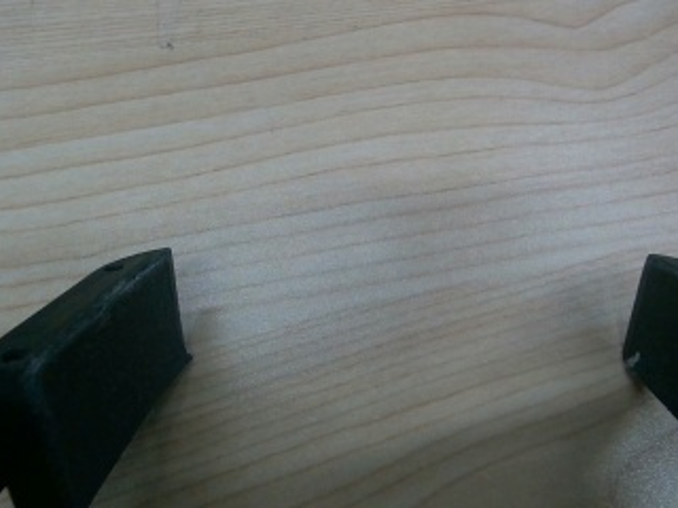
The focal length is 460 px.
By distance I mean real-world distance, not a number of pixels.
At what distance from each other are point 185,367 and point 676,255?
0.14 metres

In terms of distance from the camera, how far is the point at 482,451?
116 mm

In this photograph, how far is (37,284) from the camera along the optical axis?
122 millimetres

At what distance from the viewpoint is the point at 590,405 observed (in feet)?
0.39

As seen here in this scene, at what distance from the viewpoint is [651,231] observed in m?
0.13

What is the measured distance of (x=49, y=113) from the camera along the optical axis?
0.14 meters

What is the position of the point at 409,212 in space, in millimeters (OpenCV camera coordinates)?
(21, -12, 133)

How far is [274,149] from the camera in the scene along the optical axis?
5.38 inches

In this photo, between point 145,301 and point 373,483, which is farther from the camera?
point 373,483

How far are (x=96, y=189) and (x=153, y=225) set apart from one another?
2.0 centimetres

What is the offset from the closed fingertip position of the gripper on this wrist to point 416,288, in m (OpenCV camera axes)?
(0.007, 0.002, 0.014)

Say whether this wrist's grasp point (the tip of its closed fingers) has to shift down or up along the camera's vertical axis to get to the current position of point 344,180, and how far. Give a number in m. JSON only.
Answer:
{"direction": "up", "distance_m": 0.029}

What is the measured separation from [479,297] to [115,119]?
117mm

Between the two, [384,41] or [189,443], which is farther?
[384,41]

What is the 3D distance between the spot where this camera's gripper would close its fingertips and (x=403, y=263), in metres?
0.02

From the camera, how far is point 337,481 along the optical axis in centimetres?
11.3

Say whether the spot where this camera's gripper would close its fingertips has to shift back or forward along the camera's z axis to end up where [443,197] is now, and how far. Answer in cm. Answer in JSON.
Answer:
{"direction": "forward", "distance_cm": 2.1}

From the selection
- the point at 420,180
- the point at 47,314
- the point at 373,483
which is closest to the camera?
the point at 47,314

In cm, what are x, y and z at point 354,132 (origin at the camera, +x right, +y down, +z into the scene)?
(0.5, -3.7, 13.9)

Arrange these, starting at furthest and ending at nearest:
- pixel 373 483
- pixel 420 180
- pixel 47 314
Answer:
1. pixel 420 180
2. pixel 373 483
3. pixel 47 314

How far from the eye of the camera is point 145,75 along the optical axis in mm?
143

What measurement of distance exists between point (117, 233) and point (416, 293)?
0.272ft

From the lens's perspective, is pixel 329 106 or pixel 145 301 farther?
pixel 329 106

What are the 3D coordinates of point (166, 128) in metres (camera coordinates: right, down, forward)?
(-0.051, -0.037, 0.137)

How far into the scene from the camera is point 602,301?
0.13 m

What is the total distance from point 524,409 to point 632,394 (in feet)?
0.10

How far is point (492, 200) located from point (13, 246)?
0.13 m
